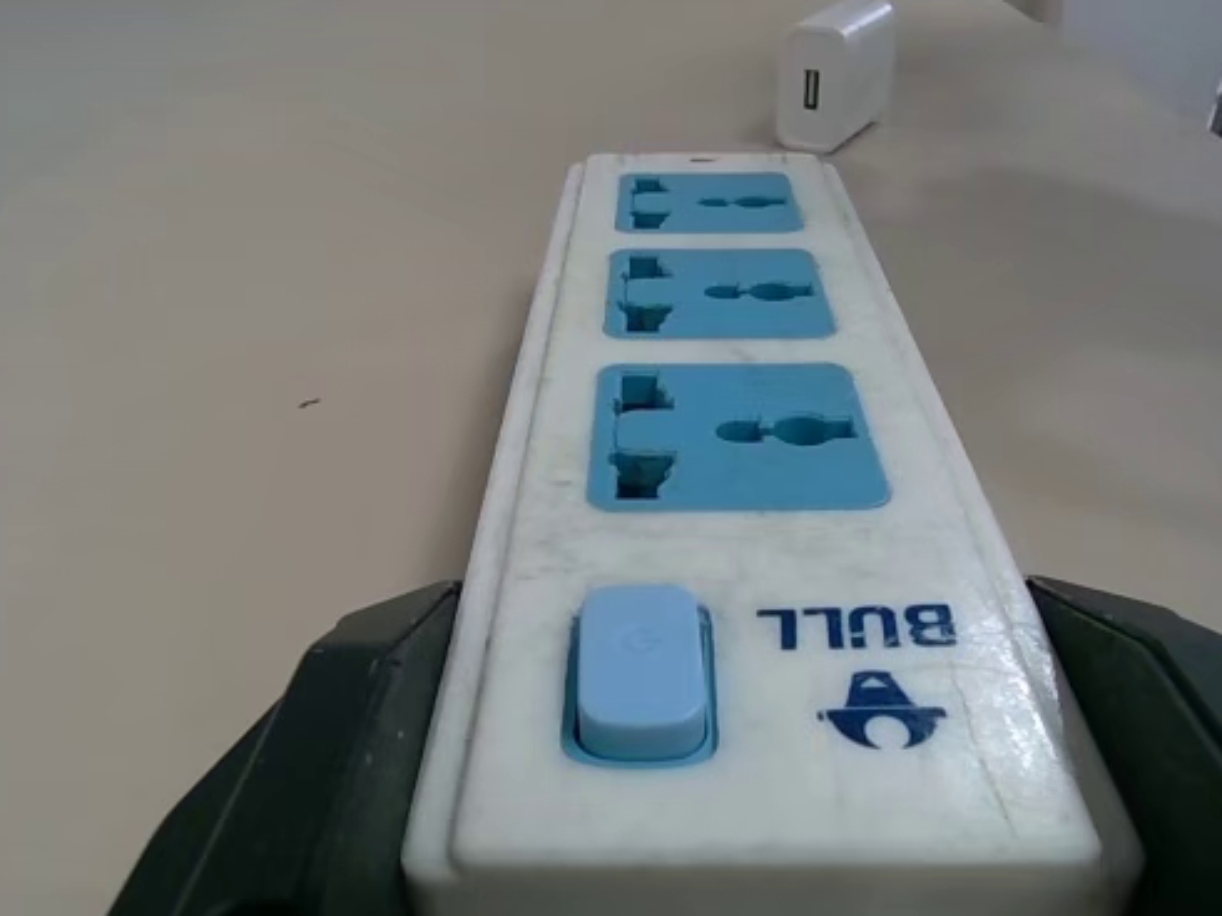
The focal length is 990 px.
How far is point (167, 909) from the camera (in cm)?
6.1
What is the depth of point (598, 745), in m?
0.08
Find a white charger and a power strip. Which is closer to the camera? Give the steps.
White charger: pixel (834, 60), depth ~ 28.5 cm
Power strip: pixel (770, 800), depth ~ 7.5 cm
Compare the depths: 7.5 < 28.5
Closer: power strip
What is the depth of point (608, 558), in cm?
9.8
